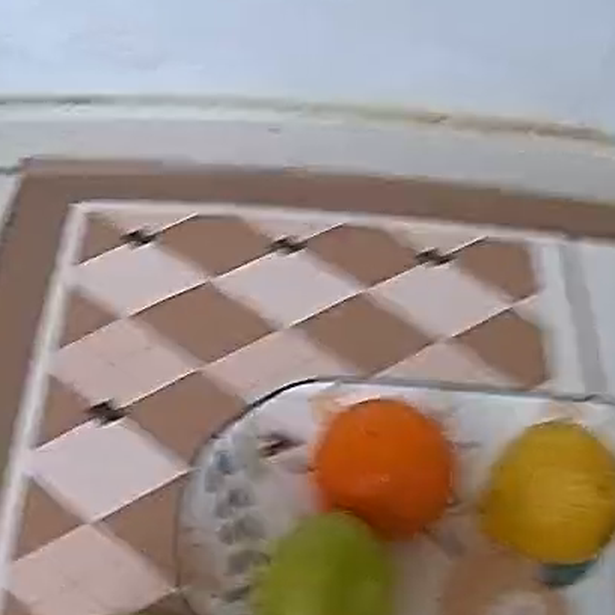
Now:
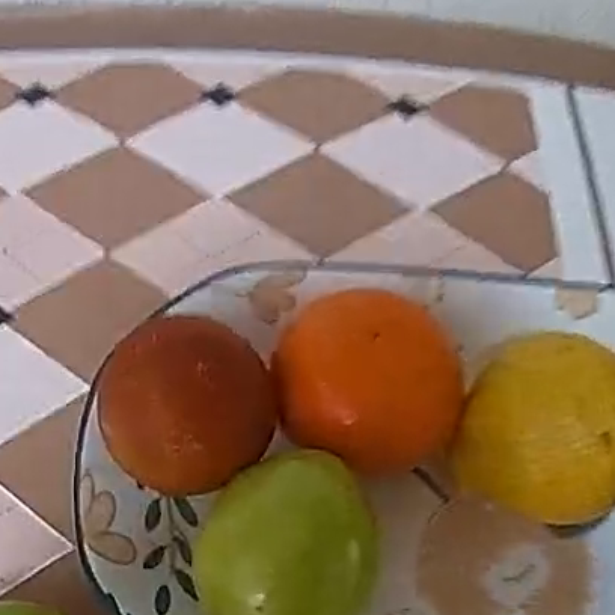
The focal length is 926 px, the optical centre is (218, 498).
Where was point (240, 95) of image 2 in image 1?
[303, 246]
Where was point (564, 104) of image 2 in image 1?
[560, 253]
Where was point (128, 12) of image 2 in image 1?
[212, 173]
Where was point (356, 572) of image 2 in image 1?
[392, 598]
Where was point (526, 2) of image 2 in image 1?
[532, 168]
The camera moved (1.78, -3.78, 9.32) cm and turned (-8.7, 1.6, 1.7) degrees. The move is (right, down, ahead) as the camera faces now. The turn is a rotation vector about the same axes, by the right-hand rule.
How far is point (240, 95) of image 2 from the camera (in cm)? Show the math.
Match in image 1: (303, 246)
Lens distortion: too large to triangulate
Depth ≈ 38.3 cm
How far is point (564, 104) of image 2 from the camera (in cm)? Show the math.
Match in image 1: (560, 253)
Lens distortion: too large to triangulate
Depth ≈ 38.7 cm
